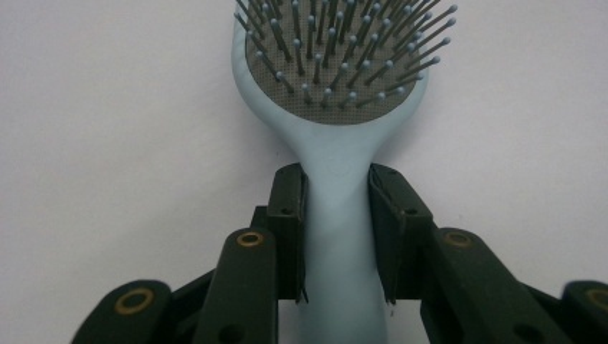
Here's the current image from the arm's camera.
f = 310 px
(1) Of point (526, 197) and point (291, 287), which sits deeper in the scene?
Solution: It's point (526, 197).
(2) Of point (363, 275) and point (505, 218), which sits deeper in the scene?
Solution: It's point (505, 218).
(3) Check: point (387, 128) nearer than 50 mm to camera?
Solution: No.
(4) I want to know how far point (526, 197) is from point (505, 218).
Solution: I get 12 mm.
(5) Say whether point (528, 264) is located less than 200 mm from the camera that shot this.
Solution: Yes.
(6) Where along the depth axis is point (564, 241), counting from the camera?
Solution: 106 mm.
